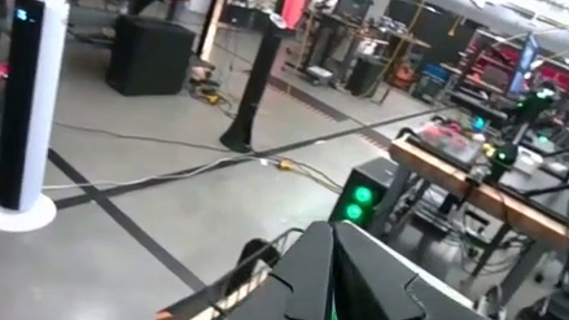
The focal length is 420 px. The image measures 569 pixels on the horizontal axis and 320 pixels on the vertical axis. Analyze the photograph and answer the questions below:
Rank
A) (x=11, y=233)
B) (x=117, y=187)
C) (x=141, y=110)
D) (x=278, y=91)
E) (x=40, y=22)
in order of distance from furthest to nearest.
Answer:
1. (x=278, y=91)
2. (x=141, y=110)
3. (x=117, y=187)
4. (x=11, y=233)
5. (x=40, y=22)

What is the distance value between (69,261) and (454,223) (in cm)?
218.7

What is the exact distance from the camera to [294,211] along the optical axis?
2.698m

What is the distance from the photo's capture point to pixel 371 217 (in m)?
2.233

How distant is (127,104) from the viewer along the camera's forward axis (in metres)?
3.289

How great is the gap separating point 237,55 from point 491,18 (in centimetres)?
302.3

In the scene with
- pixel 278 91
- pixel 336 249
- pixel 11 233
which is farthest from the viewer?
pixel 278 91

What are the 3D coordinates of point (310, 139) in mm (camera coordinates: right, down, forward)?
(246, -193, 3953)

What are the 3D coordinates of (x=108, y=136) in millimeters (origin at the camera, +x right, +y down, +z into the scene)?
(-1131, -149, 2729)

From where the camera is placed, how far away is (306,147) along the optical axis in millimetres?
3753

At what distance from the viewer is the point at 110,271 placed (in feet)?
5.659

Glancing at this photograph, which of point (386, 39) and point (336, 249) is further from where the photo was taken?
point (386, 39)

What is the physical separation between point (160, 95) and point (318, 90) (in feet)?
8.124

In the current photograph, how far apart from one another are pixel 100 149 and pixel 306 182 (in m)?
1.424

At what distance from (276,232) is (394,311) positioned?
2399mm

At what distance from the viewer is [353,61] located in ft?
18.404

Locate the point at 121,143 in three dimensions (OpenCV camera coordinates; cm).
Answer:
(-104.5, -10.7, 272.2)

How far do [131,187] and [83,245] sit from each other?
0.559m

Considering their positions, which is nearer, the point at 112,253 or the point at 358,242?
the point at 358,242

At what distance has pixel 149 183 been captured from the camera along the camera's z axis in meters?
2.415

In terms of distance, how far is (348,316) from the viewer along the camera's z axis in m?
0.086

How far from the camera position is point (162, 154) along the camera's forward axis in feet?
9.085
